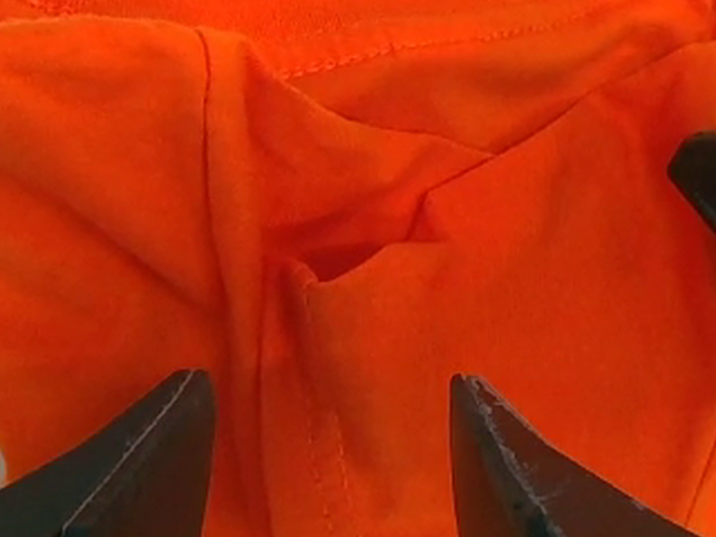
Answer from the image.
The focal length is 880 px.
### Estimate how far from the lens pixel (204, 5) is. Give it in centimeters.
roughly 19.2 centimeters

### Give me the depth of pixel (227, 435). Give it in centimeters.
roughly 19.2 centimeters

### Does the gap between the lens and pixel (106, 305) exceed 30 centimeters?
no

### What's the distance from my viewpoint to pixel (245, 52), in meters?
roughly 0.163 meters

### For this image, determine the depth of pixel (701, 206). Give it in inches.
roughly 8.7 inches

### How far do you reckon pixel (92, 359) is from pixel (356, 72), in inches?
roughly 3.4 inches

